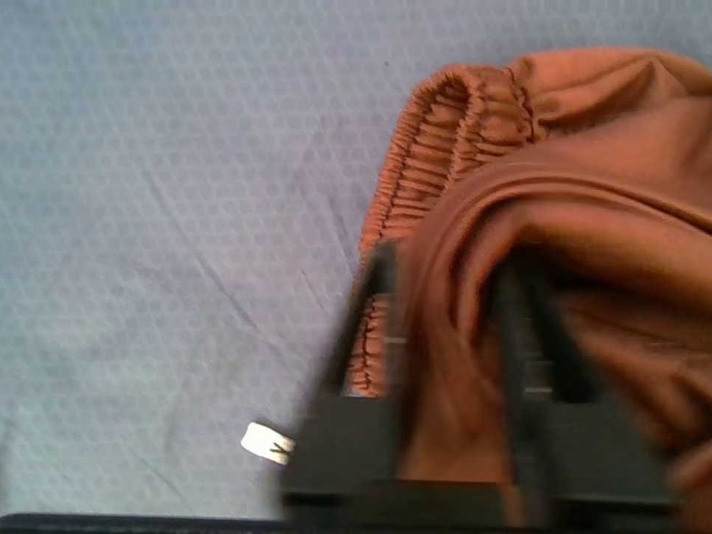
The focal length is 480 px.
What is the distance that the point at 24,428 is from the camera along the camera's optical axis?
24.4 cm

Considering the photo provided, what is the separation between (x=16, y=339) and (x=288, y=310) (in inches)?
5.20

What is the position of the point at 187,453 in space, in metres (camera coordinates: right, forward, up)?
(-0.080, 0.234, -0.089)

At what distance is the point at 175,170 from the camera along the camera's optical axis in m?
0.234

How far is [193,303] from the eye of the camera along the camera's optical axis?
0.233 m

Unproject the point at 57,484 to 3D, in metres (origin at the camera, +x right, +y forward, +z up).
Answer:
(-0.144, 0.243, -0.106)

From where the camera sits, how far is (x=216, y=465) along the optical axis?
0.761 feet

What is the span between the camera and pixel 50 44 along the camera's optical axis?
0.237 meters

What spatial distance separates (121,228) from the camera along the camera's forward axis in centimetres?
23.7

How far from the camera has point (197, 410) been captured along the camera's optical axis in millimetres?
233

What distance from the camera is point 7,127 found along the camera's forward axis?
23.9 centimetres

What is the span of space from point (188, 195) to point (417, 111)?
12.0cm

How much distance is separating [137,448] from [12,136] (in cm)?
15.9

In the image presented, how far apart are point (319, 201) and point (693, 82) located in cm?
15.6
